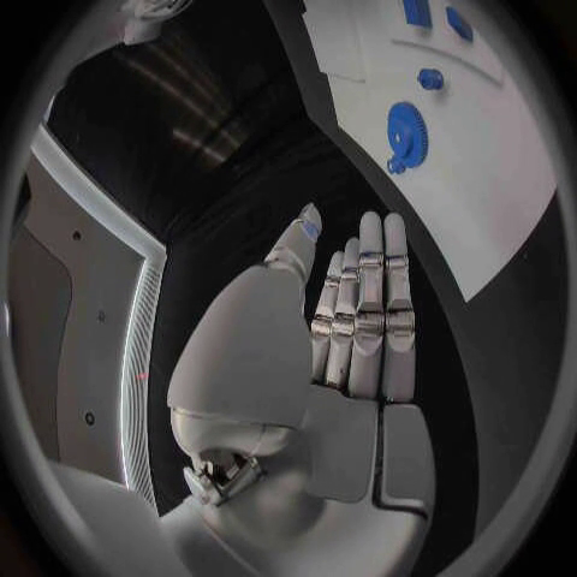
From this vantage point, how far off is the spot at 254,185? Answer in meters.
Somewhere near 0.913 m.

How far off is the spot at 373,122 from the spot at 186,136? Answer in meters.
About 1.116 m.

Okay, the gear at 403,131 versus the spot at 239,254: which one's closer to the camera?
The gear at 403,131 is nearer the lens.

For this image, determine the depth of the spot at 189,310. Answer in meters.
It's about 0.917 m away.

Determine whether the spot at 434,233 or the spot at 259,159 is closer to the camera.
The closer one is the spot at 434,233.

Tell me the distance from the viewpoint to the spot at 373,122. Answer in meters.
Approximately 0.174 m.

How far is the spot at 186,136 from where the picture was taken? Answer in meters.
The spot at 186,136 sits about 0.733 m away.

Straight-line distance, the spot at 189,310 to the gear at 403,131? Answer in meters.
Roughly 1.133 m.

